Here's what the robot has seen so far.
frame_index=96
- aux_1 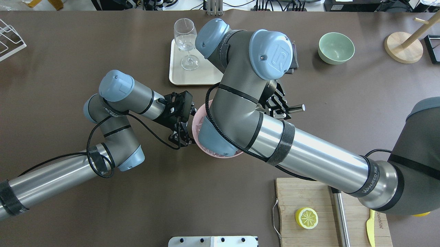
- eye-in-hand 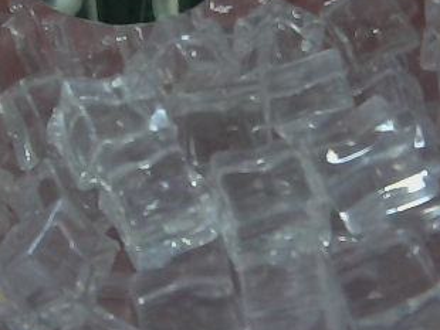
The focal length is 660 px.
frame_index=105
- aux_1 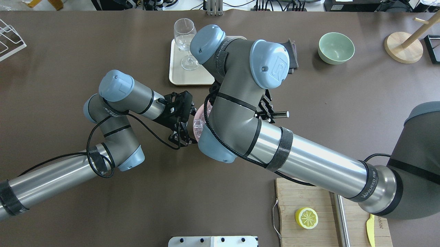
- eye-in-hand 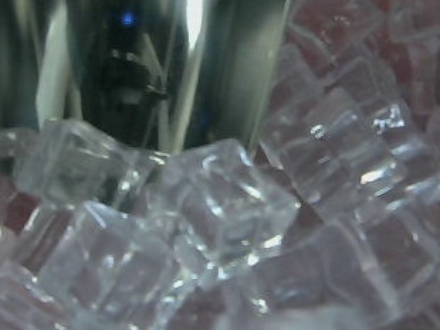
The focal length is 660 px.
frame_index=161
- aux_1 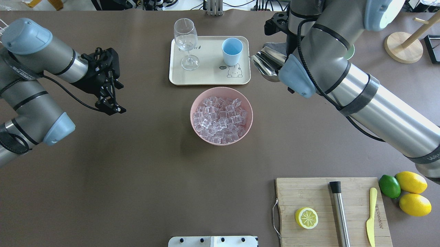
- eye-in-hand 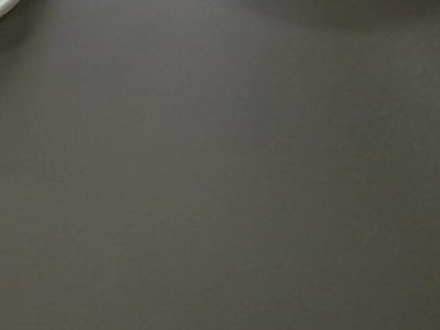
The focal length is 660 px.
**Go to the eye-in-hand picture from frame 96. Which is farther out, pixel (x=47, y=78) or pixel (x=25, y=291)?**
pixel (x=47, y=78)

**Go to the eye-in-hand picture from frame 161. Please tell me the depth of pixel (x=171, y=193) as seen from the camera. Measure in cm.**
27.1

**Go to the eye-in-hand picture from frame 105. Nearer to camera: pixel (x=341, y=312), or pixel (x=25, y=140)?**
pixel (x=341, y=312)

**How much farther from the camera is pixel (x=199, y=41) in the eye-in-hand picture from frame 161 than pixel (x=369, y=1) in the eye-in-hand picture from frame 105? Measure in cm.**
7.2

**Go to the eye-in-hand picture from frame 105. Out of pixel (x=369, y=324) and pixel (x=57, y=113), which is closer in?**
pixel (x=369, y=324)

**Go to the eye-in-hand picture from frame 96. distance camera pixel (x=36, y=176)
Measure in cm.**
18.3

